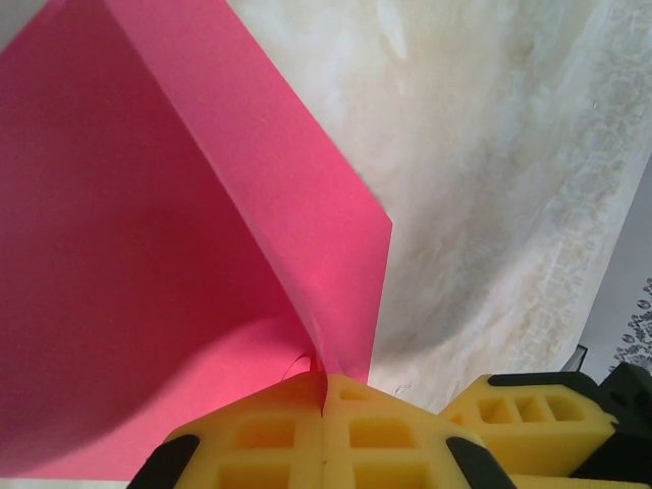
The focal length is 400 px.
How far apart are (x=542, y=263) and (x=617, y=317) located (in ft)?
1.379

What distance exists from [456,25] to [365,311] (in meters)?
0.096

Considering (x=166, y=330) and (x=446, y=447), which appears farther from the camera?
(x=166, y=330)

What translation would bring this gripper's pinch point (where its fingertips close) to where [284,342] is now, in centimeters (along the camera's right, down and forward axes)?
(-1.1, -0.7, 2.1)

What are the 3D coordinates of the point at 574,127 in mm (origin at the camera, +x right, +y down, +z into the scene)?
(148, -70, 230)

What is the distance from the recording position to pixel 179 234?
81mm

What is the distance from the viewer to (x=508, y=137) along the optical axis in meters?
0.175

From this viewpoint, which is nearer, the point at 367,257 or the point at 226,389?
the point at 226,389

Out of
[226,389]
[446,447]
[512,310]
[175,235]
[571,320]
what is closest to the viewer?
[446,447]

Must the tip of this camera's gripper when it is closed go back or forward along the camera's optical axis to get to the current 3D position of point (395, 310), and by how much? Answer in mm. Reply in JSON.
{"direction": "forward", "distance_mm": 64}

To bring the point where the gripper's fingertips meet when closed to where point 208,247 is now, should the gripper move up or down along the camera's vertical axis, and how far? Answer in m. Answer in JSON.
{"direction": "up", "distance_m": 0.034}

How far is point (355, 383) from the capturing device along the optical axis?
0.084 m

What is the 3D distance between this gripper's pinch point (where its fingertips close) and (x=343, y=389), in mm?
14

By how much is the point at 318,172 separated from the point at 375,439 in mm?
63

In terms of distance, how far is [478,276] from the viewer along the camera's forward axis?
8.07 inches

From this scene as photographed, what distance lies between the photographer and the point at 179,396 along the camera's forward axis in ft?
0.314

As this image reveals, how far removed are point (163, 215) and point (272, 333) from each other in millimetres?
47

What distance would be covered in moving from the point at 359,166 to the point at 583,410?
0.314 feet

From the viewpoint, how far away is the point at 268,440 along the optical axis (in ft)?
0.236

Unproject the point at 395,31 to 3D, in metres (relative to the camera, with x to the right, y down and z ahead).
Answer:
(0.020, -0.058, 0.106)

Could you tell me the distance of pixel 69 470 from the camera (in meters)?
0.083

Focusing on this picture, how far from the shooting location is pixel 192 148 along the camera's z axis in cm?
7.7

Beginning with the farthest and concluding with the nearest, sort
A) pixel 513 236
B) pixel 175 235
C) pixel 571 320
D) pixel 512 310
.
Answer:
pixel 571 320
pixel 512 310
pixel 513 236
pixel 175 235

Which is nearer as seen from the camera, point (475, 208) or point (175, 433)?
point (175, 433)

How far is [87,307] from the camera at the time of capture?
0.241 ft

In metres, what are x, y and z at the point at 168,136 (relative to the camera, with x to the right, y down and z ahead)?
(-0.028, -0.020, 0.073)

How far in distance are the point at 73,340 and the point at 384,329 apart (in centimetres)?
11.0
